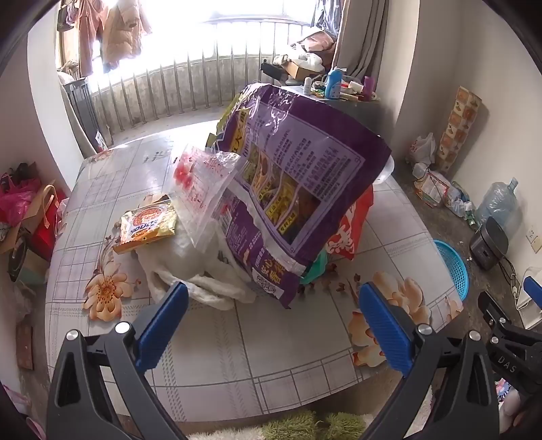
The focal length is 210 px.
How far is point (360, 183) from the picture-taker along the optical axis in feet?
0.367

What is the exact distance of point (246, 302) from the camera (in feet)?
0.662

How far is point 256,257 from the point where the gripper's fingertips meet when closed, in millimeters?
41

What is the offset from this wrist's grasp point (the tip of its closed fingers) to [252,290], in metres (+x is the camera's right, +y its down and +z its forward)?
(-0.019, 0.031, 0.078)

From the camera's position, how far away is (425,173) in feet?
3.600

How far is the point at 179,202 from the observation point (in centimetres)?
23.9

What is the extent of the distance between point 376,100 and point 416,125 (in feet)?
1.176

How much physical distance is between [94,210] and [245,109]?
0.381 metres

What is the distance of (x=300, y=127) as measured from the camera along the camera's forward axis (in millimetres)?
125

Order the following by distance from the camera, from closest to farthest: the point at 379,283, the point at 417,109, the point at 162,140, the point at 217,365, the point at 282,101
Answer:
the point at 282,101 < the point at 217,365 < the point at 379,283 < the point at 162,140 < the point at 417,109

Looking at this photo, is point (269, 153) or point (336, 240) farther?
point (336, 240)

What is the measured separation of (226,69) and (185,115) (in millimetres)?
667

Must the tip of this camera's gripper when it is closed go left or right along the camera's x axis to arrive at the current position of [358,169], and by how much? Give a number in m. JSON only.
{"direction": "right", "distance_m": 0.051}

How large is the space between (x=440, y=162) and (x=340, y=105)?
947 millimetres

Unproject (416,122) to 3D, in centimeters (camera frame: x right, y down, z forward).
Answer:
(104.9, -75.2, 107.9)

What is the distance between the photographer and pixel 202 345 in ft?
0.597

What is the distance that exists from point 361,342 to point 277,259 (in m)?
0.145

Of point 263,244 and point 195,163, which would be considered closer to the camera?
point 263,244

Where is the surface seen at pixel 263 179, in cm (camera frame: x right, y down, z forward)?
(-0.6, -3.7, 16.1)

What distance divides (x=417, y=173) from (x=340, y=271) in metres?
1.389

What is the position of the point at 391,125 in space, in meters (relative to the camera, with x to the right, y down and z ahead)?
(0.827, -0.704, 1.131)

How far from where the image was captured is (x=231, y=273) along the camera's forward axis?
216 mm

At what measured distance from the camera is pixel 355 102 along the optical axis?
0.981 metres

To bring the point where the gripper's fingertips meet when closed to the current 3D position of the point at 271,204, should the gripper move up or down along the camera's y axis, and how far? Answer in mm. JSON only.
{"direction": "up", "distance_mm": 51}

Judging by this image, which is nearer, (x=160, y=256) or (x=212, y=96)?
(x=160, y=256)

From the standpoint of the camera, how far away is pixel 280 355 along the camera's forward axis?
0.605ft

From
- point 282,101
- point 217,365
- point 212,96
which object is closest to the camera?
point 282,101
